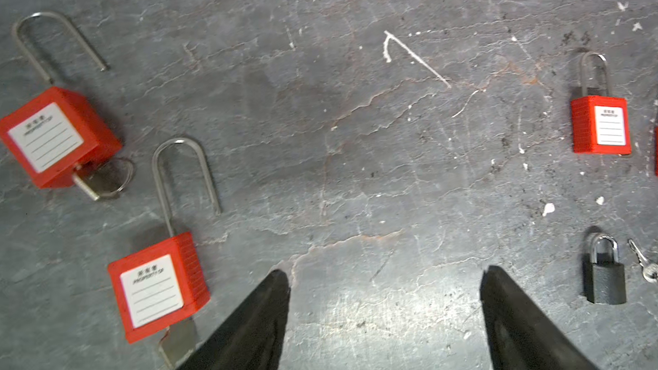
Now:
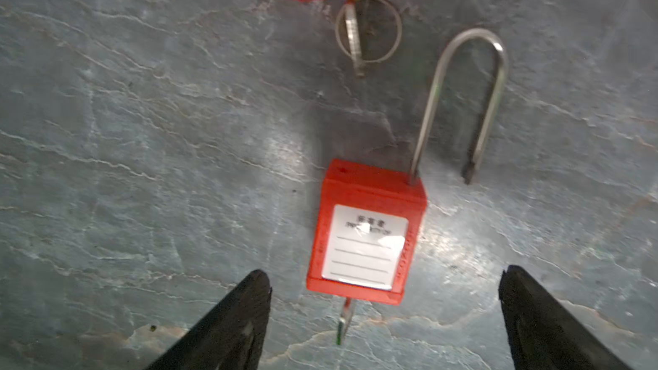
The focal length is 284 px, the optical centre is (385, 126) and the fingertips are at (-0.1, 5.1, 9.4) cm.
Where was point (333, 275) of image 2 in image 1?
[142, 321]
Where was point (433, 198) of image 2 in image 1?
[207, 237]
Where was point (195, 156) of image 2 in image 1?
[37, 317]
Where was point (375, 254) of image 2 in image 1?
[161, 288]
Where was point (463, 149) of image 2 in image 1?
[206, 199]
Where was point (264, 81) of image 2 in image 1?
[67, 240]
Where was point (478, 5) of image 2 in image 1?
[168, 130]
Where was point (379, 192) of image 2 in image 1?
[144, 251]
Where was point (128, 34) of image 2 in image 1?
out of view
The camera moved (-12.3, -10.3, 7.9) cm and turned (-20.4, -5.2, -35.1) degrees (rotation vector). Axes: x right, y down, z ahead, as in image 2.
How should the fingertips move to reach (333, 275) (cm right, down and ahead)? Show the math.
Match in image 1: (142, 321)
Lens distortion: small
Without the rotation = (142, 321) rotated by (20.4, 5.2, 35.1) degrees = (168, 59)
Shift in y = 59 − 275 = -216 px
Pixels from centre = 59 − 126 = -67 px
Depth = (focal length × move down − pixels from centre × move ahead) ÷ shift = (284 × (-10.3) − (-67) × 7.9) ÷ (-216) = (-2925.2 − (-529.3)) ÷ (-216) = -2395.9 ÷ (-216) = 11.1 cm
Right of the camera ≈ -2.0 cm
Down from the camera ≈ 5.5 cm
Offset = (right, down, depth) − fingertips = (-2.0, 5.5, 11.1) − (-0.1, 5.1, 9.4) = (-1.9, 0.4, 1.7) cm
Between the fingers? maybe
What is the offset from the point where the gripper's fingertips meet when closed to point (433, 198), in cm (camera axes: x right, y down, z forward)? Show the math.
Match in image 1: (207, 237)
Lens distortion: small
Without the rotation = (207, 237) rotated by (20.4, 5.2, 35.1) degrees = (241, 28)
Shift in x = 241 − 433 = -192 px
Pixels from centre = 241 − 385 = -144 px
Depth = (focal length × move right − pixels from centre × move ahead) ÷ shift = (284 × (-12.3) − (-144) × 7.9) ÷ (-192) = (-3493.2 − (-1137.6)) ÷ (-192) = -2355.6 ÷ (-192) = 12.3 cm
Right of the camera ≈ 2.1 cm
Down from the camera ≈ 2.9 cm
Offset = (right, down, depth) − fingertips = (2.1, 2.9, 12.3) − (-0.1, 5.1, 9.4) = (2.2, -2.2, 2.9) cm
Between the fingers? no
